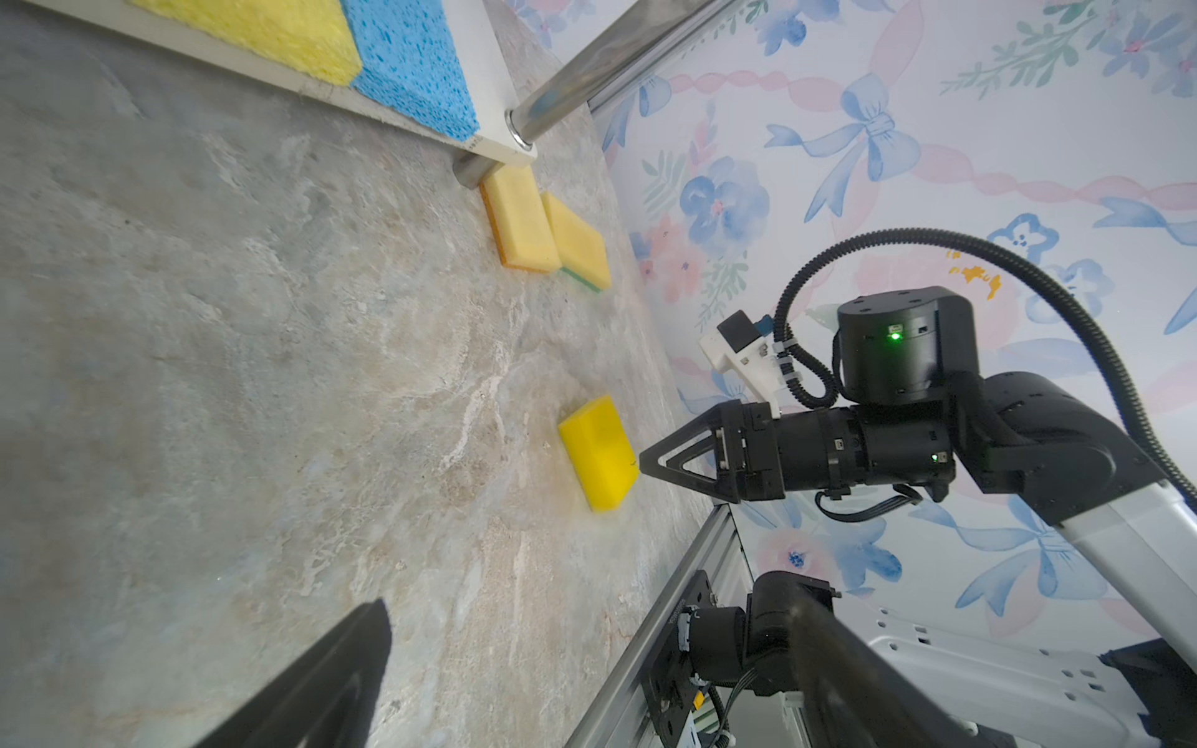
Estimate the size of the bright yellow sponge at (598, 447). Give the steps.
Physical span ≈ 8.8 cm
Edges: (582, 407), (621, 501)
Apparent span = sqrt((621 - 582)^2 + (501 - 407)^2) = 102 px
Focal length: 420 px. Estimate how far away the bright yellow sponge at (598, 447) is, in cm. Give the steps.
Distance = focal length * physical span / apparent span = 420 * 8.8 / 102 = 36.2 cm
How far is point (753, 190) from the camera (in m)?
0.673
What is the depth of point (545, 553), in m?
0.322
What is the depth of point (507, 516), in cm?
29.9
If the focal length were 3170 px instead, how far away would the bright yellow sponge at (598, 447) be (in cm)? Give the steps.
Distance = focal length * physical span / apparent span = 3170 * 8.8 / 102 = 273.5 cm
